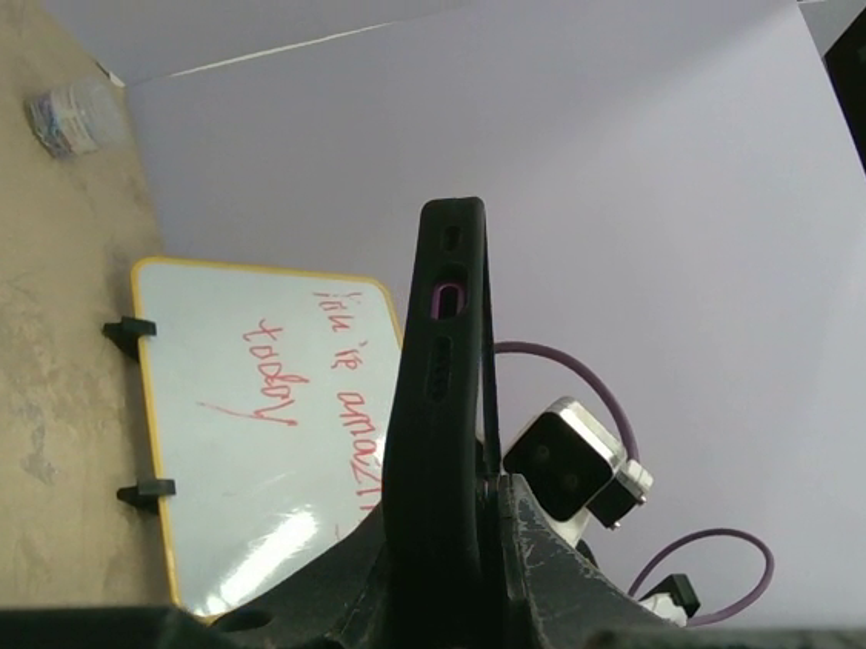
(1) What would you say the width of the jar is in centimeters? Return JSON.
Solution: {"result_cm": 7.9}
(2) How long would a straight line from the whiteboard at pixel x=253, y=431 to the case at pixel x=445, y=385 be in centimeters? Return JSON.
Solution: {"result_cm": 56.3}
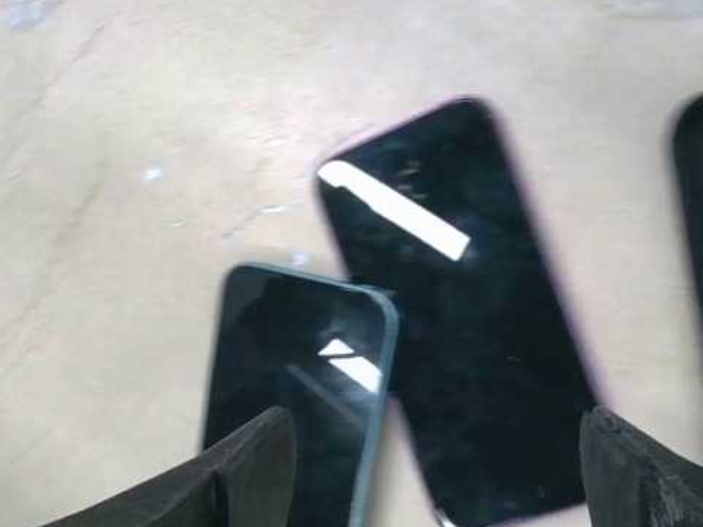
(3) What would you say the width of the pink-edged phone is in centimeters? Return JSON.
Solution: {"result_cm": 5.8}
